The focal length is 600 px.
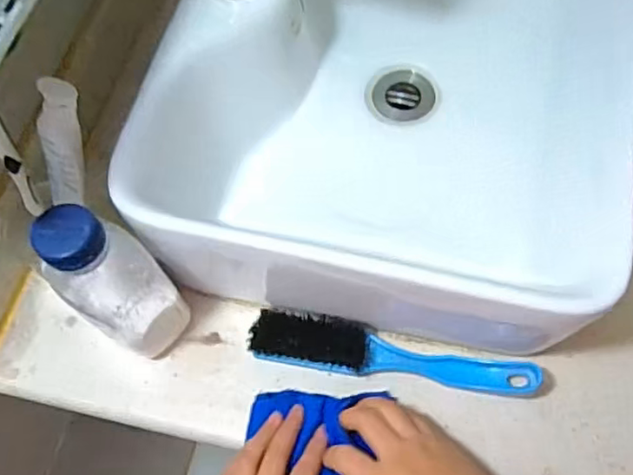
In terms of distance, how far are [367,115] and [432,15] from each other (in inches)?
5.90

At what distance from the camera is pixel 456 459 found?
0.403m

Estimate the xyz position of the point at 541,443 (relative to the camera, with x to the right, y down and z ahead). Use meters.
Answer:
(0.173, 0.158, 0.451)

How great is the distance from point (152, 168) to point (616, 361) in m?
0.395

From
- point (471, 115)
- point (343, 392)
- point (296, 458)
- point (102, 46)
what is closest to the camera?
point (296, 458)

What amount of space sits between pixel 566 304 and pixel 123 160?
12.24 inches

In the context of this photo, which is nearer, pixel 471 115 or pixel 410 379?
pixel 410 379

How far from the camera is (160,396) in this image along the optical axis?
1.613 feet

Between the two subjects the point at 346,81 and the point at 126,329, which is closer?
the point at 126,329

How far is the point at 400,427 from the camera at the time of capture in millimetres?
420

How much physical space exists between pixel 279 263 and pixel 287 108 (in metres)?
0.145

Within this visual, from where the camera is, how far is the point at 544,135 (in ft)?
1.697

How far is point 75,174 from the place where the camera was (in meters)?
0.445

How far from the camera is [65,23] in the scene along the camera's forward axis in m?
0.578

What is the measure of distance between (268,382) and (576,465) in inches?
9.67

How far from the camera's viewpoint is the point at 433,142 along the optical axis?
0.561m

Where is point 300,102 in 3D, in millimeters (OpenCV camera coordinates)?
(-14, -126, 572)

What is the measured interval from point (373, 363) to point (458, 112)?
248 millimetres

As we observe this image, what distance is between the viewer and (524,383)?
0.465m

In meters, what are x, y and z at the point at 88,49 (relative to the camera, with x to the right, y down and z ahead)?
(-0.220, -0.181, 0.606)

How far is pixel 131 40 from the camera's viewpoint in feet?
2.152

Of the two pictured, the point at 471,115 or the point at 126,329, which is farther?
the point at 471,115

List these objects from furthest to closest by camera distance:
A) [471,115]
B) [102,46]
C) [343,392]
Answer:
[102,46] → [471,115] → [343,392]
